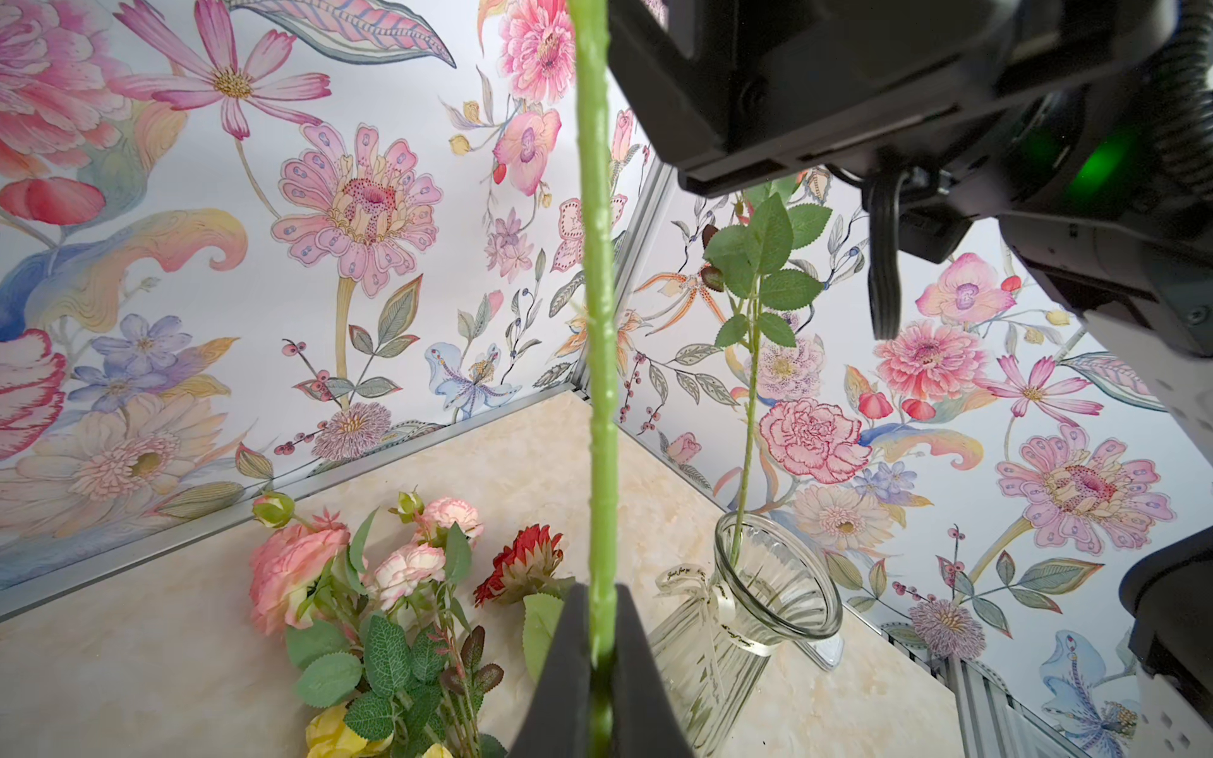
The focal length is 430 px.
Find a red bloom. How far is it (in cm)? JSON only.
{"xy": [524, 566], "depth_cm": 40.5}
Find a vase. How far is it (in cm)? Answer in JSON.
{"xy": [701, 645], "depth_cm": 32.1}
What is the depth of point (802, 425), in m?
0.695
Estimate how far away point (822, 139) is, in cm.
9.0
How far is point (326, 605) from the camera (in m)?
0.321
